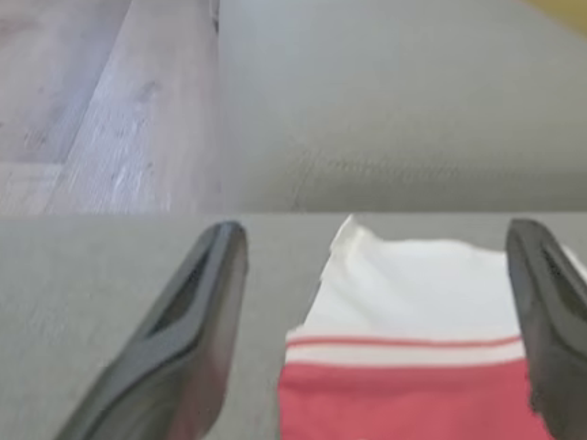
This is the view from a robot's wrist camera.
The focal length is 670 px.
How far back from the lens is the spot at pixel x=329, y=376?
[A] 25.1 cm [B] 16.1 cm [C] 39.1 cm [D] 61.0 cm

A

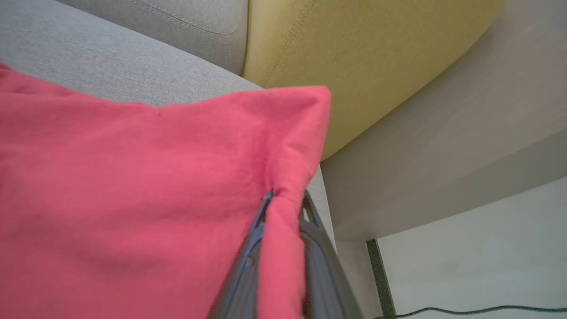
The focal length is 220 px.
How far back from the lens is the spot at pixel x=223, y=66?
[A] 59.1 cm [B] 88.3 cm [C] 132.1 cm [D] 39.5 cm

D

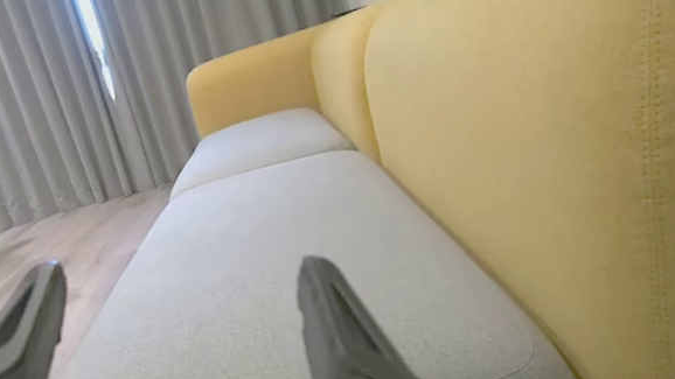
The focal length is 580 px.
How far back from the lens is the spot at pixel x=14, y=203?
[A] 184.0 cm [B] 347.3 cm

B

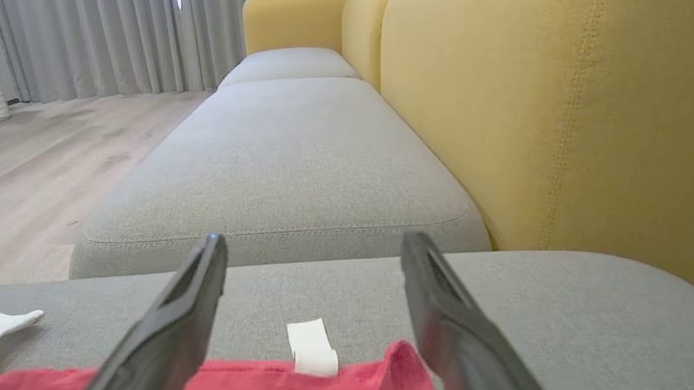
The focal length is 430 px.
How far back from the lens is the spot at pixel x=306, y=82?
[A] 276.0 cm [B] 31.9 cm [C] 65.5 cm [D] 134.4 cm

D

